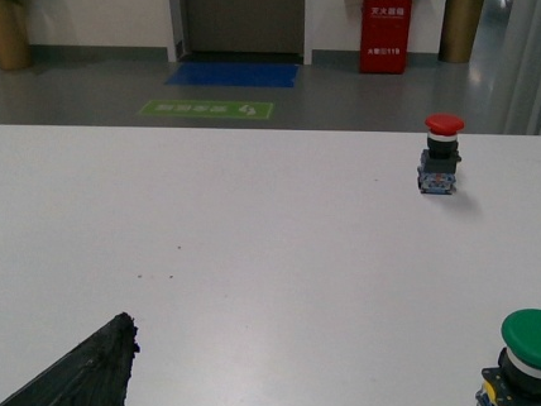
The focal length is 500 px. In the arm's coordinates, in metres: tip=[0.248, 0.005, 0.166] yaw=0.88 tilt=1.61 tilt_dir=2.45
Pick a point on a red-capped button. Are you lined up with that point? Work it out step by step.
Red-capped button: at (440, 156)
Where the gripper would land, going straight down: below the image
Gap right in the image: about 0.133 m
Gap up in the image: about 0.389 m
Image right, in the arm's axes = (cos(yaw), sin(yaw)) = (cos(0.88), sin(0.88)) = (0.637, 0.771)
Image up, in the arm's axes = (-sin(yaw), cos(yaw)) = (-0.771, 0.637)
Move = gap right * image right + gap up * image up = 0.133 * (0.637, 0.771) + 0.389 * (-0.771, 0.637) = (-0.215, 0.350) m
New position = tip + move = (0.248, 0.005) + (-0.215, 0.350) = (0.033, 0.355) m
Length of the move = sqrt((-0.215)^2 + 0.350^2) = 0.411 m
Lined up (within 0.02 m)? 0.411 >= 0.02, so no
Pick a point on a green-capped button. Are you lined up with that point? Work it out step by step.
Green-capped button: at (527, 380)
Where the gripper would land, going straight down: below the image
Gap right in the image: about 0.100 m
Gap up in the image: about 0.096 m
Image right, in the arm's axes = (cos(yaw), sin(yaw)) = (cos(0.88), sin(0.88)) = (0.637, 0.771)
Image up, in the arm's axes = (-sin(yaw), cos(yaw)) = (-0.771, 0.637)
Move = gap right * image right + gap up * image up = 0.100 * (0.637, 0.771) + 0.096 * (-0.771, 0.637) = (-0.010, 0.138) m
New position = tip + move = (0.248, 0.005) + (-0.010, 0.138) = (0.238, 0.143) m
Length of the move = sqrt((-0.010)^2 + 0.138^2) = 0.138 m
Lined up (within 0.02 m)? 0.138 >= 0.02, so no
